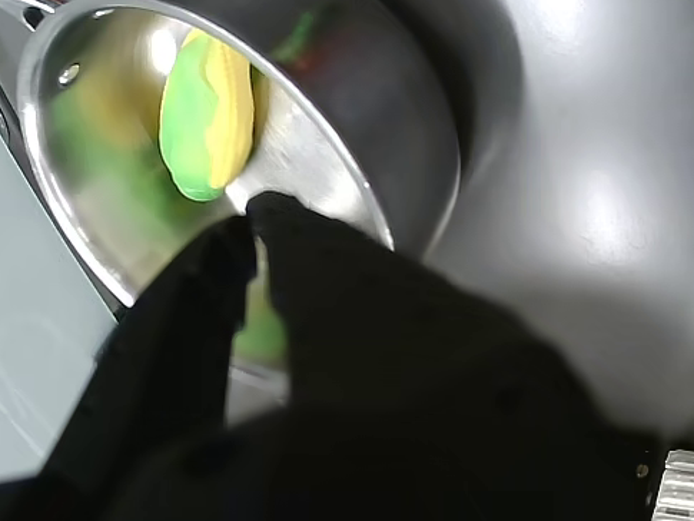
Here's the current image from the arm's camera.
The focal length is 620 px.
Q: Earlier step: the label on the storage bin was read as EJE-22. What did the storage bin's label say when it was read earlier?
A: EJE-22
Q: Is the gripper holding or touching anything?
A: It doesn't clearly hold anything, though its dark fingertips are at or near the item in view just beyond them.
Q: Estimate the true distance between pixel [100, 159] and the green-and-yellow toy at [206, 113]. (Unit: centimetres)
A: 7.8 cm
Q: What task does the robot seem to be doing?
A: Moving an object into or out of a pot
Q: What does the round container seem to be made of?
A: It seems to be made of shiny metal, like stainless steel.
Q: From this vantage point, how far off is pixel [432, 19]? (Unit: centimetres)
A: 25.2 cm
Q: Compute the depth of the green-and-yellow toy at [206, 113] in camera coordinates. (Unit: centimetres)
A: 30.1 cm
